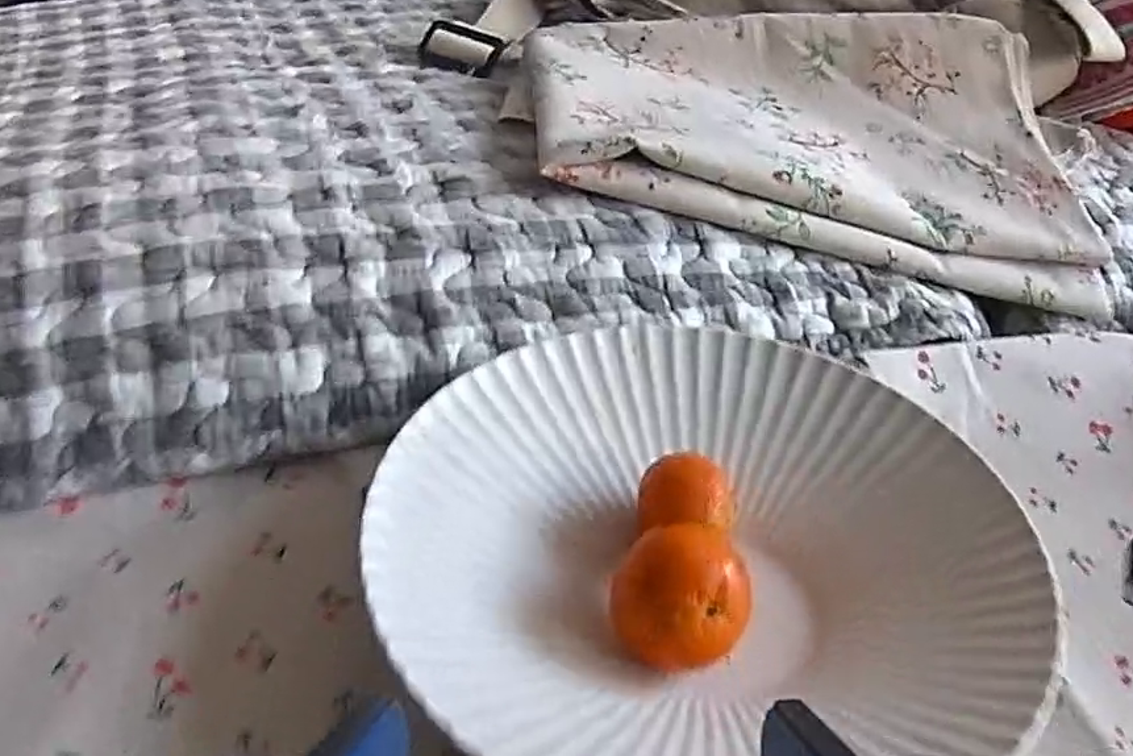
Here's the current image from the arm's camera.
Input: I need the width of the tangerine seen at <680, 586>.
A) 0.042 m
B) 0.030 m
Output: A
